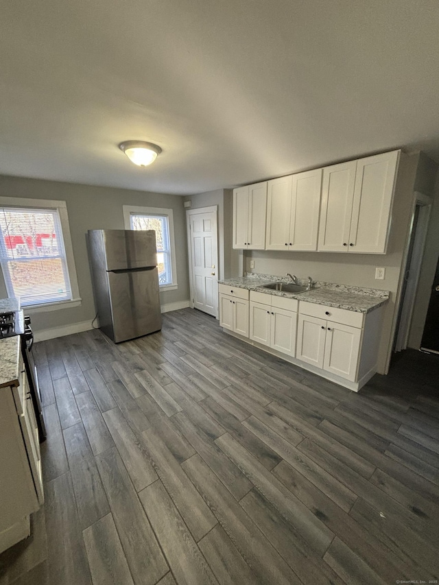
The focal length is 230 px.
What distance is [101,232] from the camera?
10.7 feet

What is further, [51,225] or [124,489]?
[51,225]

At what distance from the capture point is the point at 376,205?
2.25m

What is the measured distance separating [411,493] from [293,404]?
0.93m

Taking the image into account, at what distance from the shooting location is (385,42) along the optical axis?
999 mm

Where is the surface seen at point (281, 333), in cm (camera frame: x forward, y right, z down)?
(293, 78, 52)

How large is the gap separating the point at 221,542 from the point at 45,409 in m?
1.92

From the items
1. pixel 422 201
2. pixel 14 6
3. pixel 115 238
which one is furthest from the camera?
pixel 115 238

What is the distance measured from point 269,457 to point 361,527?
1.94ft

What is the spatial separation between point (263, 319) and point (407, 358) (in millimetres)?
1887

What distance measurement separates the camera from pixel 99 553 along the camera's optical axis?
46.4 inches

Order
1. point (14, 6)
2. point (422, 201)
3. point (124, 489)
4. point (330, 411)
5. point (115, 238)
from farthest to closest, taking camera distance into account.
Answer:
point (115, 238) → point (422, 201) → point (330, 411) → point (124, 489) → point (14, 6)

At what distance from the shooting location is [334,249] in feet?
8.55

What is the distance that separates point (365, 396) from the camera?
7.57 ft

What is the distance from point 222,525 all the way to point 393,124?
280 centimetres

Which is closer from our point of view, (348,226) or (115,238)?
(348,226)

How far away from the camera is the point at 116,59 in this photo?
1090 millimetres

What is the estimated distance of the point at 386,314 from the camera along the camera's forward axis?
2.52m

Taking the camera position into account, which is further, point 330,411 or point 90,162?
point 90,162

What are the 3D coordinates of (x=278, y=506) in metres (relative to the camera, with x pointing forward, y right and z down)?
(1.38, 0.35, 1.26)

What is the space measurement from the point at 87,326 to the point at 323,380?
371 centimetres

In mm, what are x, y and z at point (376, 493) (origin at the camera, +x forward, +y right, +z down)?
(1450, 978, 1249)

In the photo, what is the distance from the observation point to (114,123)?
1.70m
